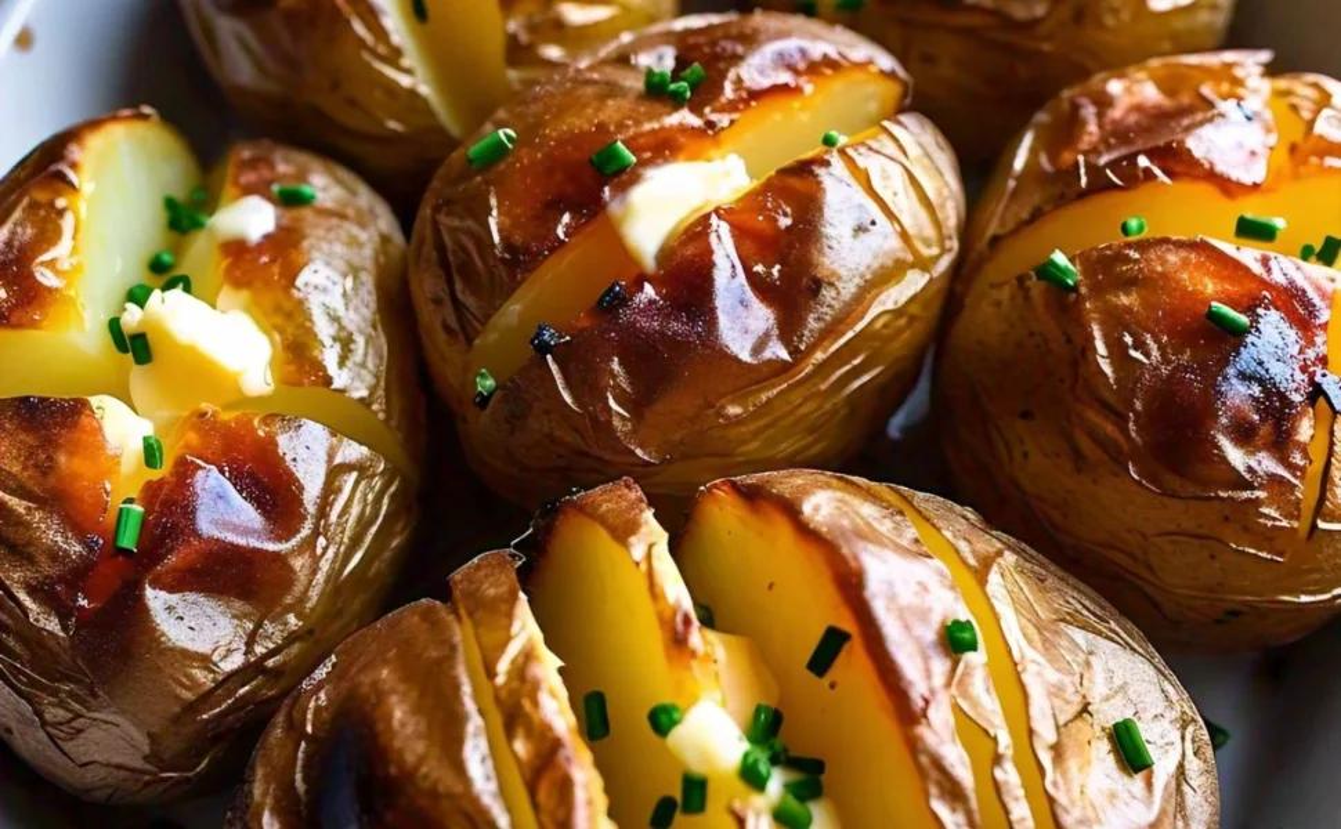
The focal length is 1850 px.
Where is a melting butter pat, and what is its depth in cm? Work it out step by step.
Location: (195, 357)
Opposite edges: (126, 333), (268, 365)
Apparent size = √((268 - 126)² + (365 - 333)²) = 146 px
Physical size ≈ 2.0 cm
Depth = focal length × physical size / apparent size = 1850 × 2.0 / 146 = 25.3 cm
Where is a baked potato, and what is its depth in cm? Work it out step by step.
Location: (689, 259)
Opposite edges: (436, 379), (942, 138)
Apparent size = √((942 - 436)² + (379 - 138)²) = 560 px
Physical size ≈ 7.8 cm
Depth = focal length × physical size / apparent size = 1850 × 7.8 / 560 = 25.8 cm
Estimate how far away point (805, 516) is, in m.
0.224
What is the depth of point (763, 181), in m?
0.253
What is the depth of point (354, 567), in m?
0.258
